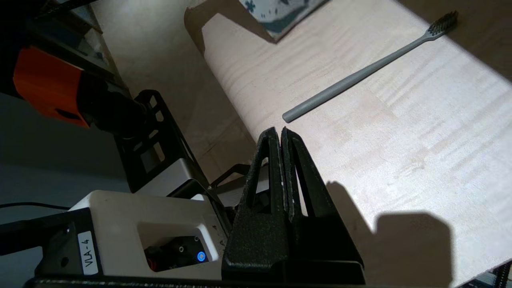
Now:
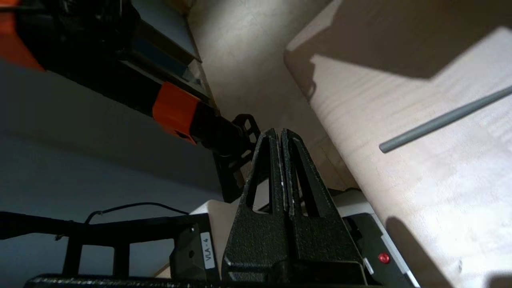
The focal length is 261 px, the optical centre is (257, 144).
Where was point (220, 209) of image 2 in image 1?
[108, 201]
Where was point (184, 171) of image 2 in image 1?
[86, 160]
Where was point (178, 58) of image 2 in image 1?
[71, 26]
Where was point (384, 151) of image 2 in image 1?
[287, 121]
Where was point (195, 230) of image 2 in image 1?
[71, 231]
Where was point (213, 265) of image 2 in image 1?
[95, 271]
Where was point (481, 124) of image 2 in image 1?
[372, 89]
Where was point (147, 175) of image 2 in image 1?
[33, 169]
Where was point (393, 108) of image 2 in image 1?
[295, 76]
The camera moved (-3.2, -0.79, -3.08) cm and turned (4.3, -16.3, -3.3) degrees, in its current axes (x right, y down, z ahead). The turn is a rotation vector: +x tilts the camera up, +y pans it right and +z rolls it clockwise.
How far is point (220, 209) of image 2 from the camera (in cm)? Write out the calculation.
Match in image 1: (108, 201)
Lens distortion: small
Without the rotation = (108, 201) rotated by (-4.3, 16.3, 3.3) degrees = (190, 209)
Disparity in x = 190 - 220 = -30 px
Pixels from centre = 190 - 257 = -67 px
Depth = (focal length * move right - pixels from centre * move ahead) / disparity = (261 * (-3.2) - (-67) * (-3.08)) / (-30) = (-835.2 - 206.36) / (-30) = -1041.56 / (-30) = 34.7 cm
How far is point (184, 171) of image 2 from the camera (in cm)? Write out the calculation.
Match in image 1: (86, 160)
Lens distortion: small
Without the rotation = (86, 160) rotated by (-4.3, 16.3, 3.3) degrees = (176, 170)
Disparity in x = 176 - 184 = -8 px, too small to triangulate
Estimated depth ≈ 118.4 cm
